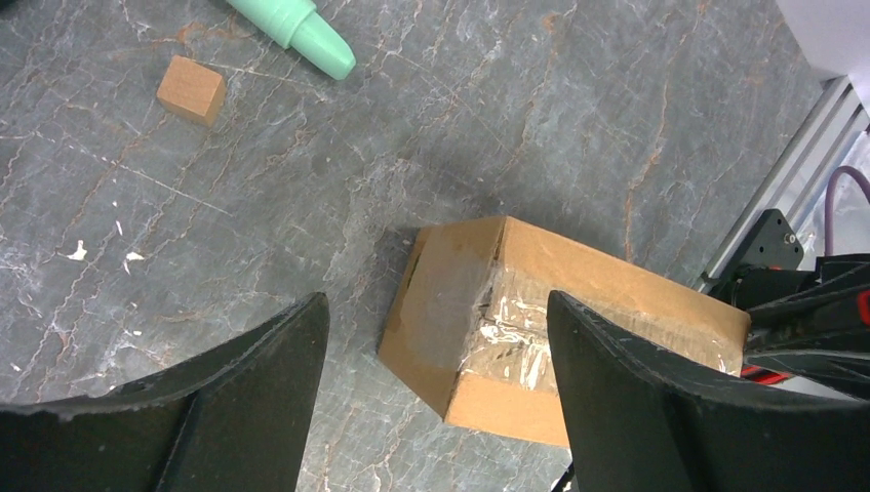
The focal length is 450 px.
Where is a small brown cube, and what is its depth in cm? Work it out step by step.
Position in the image: (191, 92)
Opposite edges: (181, 115), (203, 67)
Size in the image = √((203 - 181)² + (115 - 67)²) = 53 px
Real size ≈ 2.9 cm
Distance = focal length × real size / size in the image = 450 × 2.9 / 53 = 24.6 cm
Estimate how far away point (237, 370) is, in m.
0.084
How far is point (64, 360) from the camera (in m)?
0.232
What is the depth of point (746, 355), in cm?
25.4
